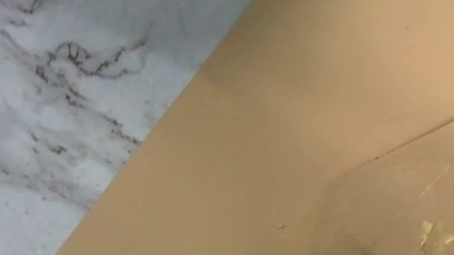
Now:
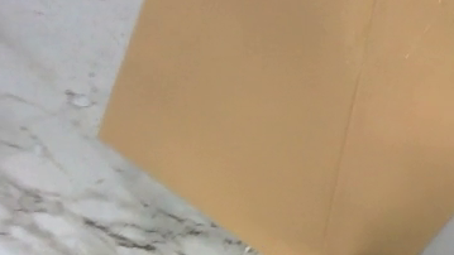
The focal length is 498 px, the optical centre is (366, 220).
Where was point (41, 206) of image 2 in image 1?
out of view
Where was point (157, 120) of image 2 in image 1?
out of view
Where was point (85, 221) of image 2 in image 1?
out of view
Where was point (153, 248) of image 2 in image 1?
out of view
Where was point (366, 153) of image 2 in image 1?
out of view
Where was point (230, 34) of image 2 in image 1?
out of view
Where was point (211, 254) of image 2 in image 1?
out of view
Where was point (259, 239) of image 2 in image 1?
out of view
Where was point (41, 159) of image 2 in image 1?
out of view
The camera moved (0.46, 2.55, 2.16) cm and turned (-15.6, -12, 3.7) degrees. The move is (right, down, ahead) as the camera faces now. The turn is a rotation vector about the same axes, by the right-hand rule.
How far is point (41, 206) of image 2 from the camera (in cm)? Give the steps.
Same point in image 1: out of view, so can't triangulate
Estimated depth ≈ 19.4 cm
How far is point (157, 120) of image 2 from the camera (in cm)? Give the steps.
Same point in image 1: out of view, so can't triangulate
Estimated depth ≈ 16.2 cm
